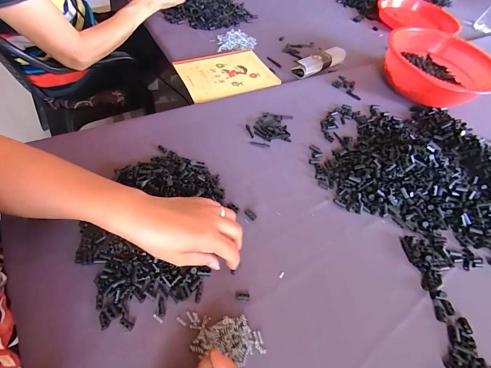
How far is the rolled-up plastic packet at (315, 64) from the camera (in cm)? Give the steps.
Opposite edges: (291, 72), (345, 51)
Real size ≈ 14.5 cm
Size in the image = √((345 − 291)² + (72 − 51)²) = 58 px
Focal length ≈ 270 px
Distance from the camera = focal length × real size ÷ size in the image = 270 × 14.5 ÷ 58 = 67.5 cm
